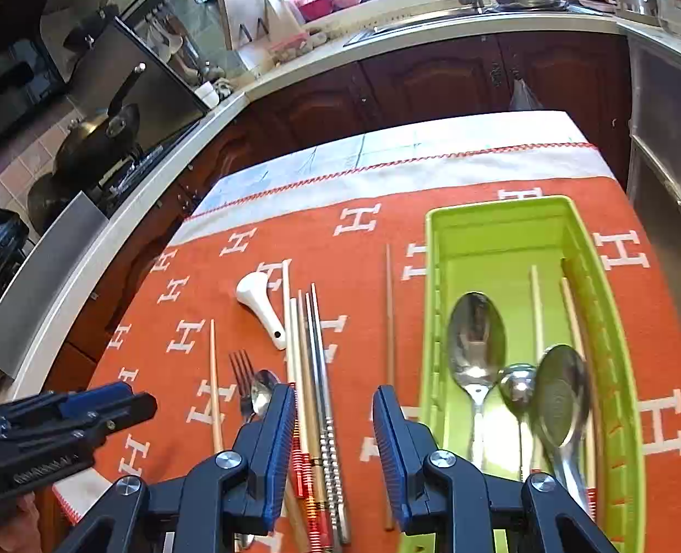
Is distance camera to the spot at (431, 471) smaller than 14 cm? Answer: Yes.
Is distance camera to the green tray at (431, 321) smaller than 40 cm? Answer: Yes.
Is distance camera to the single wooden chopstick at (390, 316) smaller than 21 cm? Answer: No.
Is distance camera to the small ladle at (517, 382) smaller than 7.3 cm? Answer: No.
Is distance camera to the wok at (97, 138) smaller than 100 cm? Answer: Yes.
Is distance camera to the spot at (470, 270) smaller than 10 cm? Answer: No.
